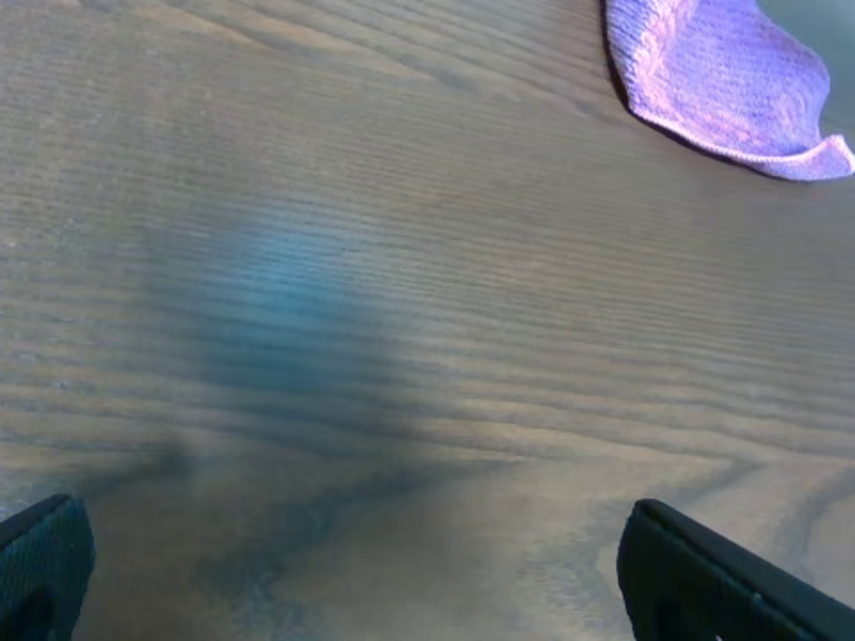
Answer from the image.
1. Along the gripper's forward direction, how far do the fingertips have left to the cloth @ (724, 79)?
29 cm.
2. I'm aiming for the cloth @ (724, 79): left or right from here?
Right.
